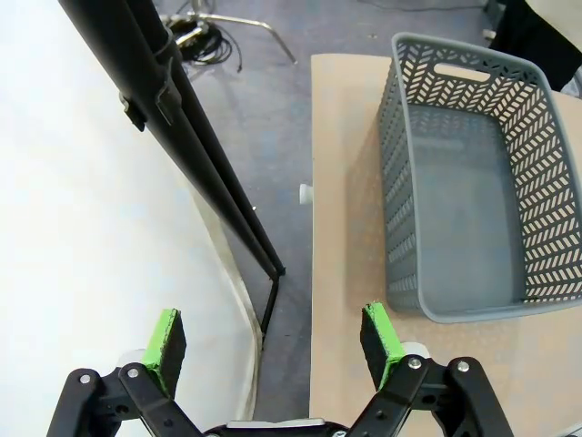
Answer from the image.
What distance separates the black stand leg at (210, 173) from the camera? Somewhere near 28.6 centimeters.
From where this photo was taken, how far away is the surface at (364, 186)? It's 40.4 centimeters away.
Would the surface at (47, 32) be farther from the viewpoint than the surface at (385, 254)? (Y/N) Y
